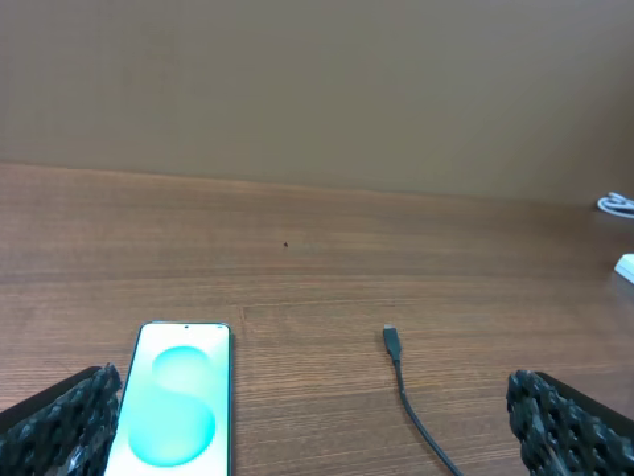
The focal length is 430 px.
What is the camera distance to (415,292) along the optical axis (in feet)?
1.490

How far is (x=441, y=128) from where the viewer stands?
66.2 centimetres

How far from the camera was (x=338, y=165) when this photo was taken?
0.652 meters

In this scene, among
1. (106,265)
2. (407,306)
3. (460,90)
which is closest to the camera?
(106,265)

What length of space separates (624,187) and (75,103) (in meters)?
0.947

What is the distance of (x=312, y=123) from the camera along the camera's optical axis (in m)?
0.607

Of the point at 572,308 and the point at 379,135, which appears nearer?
the point at 572,308

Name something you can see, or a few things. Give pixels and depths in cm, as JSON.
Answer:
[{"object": "table", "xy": [295, 212], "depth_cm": 56.6}]

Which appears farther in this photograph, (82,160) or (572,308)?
(82,160)

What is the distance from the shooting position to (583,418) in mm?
74

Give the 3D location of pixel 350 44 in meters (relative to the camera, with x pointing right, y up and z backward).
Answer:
(0.044, 0.256, -0.565)

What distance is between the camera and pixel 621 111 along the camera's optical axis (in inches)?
28.69

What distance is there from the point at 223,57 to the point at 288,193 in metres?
0.195

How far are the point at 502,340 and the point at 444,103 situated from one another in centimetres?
37.9

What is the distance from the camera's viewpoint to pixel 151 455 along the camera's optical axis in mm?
246

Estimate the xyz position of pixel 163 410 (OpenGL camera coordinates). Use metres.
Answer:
(-0.098, -0.110, -0.272)

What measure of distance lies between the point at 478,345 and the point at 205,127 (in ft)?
1.405

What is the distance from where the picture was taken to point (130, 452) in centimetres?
24.4
